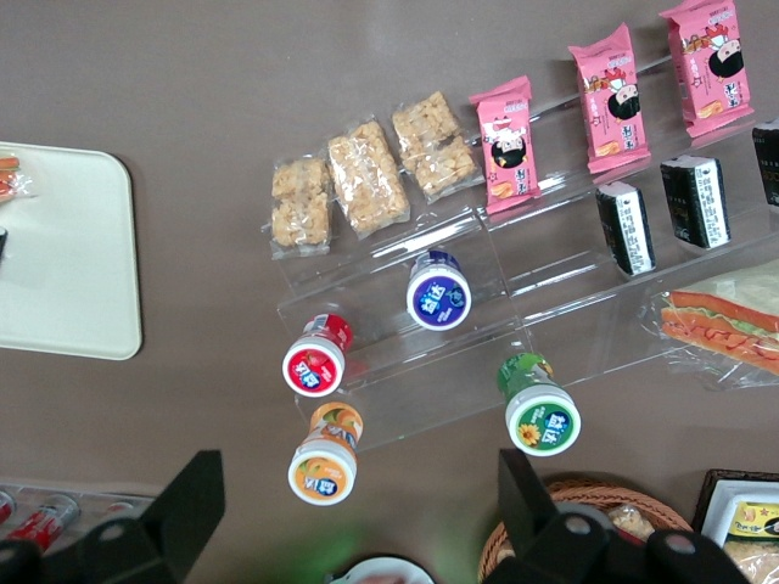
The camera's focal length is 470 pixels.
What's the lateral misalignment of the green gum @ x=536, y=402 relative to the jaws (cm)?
Right by 11.5 centimetres
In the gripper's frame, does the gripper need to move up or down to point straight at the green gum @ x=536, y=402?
Down
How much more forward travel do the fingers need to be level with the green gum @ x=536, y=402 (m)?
0.194 metres
